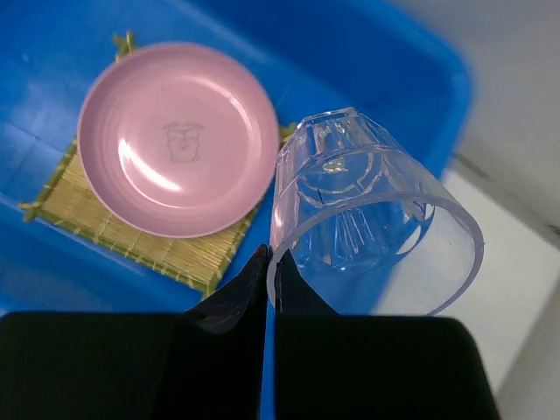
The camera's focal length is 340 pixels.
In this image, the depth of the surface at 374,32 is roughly 31 cm.
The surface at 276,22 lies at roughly 36 cm from the camera.
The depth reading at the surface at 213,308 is 8 cm.
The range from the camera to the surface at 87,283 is 33 cm.
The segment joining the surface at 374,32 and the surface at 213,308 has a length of 31 cm.
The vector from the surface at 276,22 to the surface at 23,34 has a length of 28 cm.
